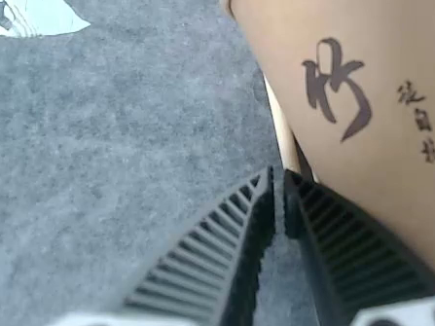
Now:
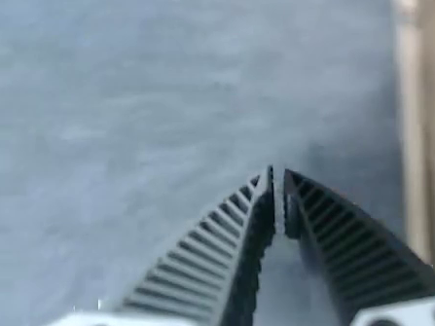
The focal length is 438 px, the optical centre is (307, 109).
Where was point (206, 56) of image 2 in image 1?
[52, 103]
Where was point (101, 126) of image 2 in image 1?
out of view
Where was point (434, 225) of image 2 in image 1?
hidden
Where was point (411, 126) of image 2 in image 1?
[272, 115]
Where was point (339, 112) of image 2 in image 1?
[200, 122]
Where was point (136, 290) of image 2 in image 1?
on the gripper
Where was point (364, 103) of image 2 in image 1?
[223, 106]
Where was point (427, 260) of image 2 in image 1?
hidden
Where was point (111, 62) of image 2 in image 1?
out of view
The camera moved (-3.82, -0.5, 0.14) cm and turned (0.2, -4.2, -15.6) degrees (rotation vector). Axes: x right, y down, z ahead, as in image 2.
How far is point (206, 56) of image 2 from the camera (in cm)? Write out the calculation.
Same point in image 1: (52, 103)
Lens distortion: small
Corrected for the turn = (52, 103) rotated by (-0.2, 4.2, 15.6) degrees = (103, 43)
Shift in x = 103 − 206 = -103 px
Pixels from centre = 103 − 307 = -204 px
Depth = (focal length × move right − pixels from centre × move ahead) / shift = (438 × (-3.82) − (-204) × 0.14) / (-103) = (-1673.16 − (-28.56)) / (-103) = -1644.6 / (-103) = 16.0 cm
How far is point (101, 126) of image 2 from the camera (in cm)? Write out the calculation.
Same point in image 1: out of view, so can't triangulate
Depth by eye ≈ 15.5 cm
